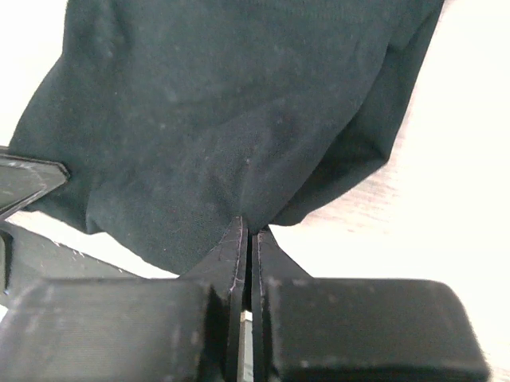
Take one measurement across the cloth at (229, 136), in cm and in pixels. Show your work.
True size ≈ 22.9 cm
Endpoints: (13, 136), (394, 136)
Size in the image = 394 − 13 = 381 px
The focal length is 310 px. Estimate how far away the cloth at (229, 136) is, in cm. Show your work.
Distance = focal length × true size ÷ size in the image = 310 × 22.9 ÷ 381 = 18.6 cm
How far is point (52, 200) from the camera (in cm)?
20.2
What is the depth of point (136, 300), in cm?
3.3
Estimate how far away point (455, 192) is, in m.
0.185
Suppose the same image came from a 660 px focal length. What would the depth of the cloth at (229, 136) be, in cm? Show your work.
Distance = focal length × true size ÷ size in the image = 660 × 22.9 ÷ 381 = 39.7 cm
